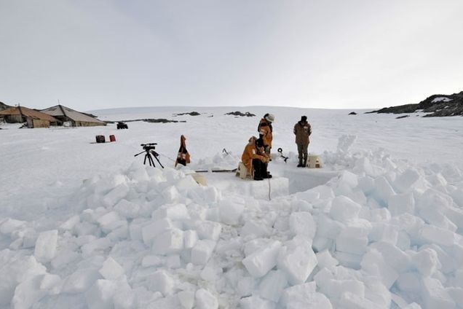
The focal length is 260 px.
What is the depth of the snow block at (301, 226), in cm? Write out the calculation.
Endpoints: (289, 225), (316, 225)
Physical size ≈ 28.8 cm
Size in pixels = 316 − 289 = 27 px
Distance from the camera = focal length × physical size / size in pixels = 260 × 28.8 / 27 = 277.3 cm
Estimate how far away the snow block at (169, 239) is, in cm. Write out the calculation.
Endpoints: (152, 241), (183, 241)
Physical size ≈ 29.1 cm
Size in pixels = 183 − 152 = 31 px
Distance from the camera = focal length × physical size / size in pixels = 260 × 29.1 / 31 = 244.1 cm
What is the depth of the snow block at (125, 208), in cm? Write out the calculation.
Endpoints: (115, 205), (137, 213)
Physical size ≈ 28.8 cm
Size in pixels = √((137 − 115)² + (213 − 205)²) = 23 px
Distance from the camera = focal length × physical size / size in pixels = 260 × 28.8 / 23 = 325.6 cm
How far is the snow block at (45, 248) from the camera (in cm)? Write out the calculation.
Endpoints: (48, 230), (43, 262)
Physical size ≈ 30.6 cm
Size in pixels = √((48 − 43)² + (262 − 230)²) = 32 px
Distance from the camera = focal length × physical size / size in pixels = 260 × 30.6 / 32 = 248.6 cm
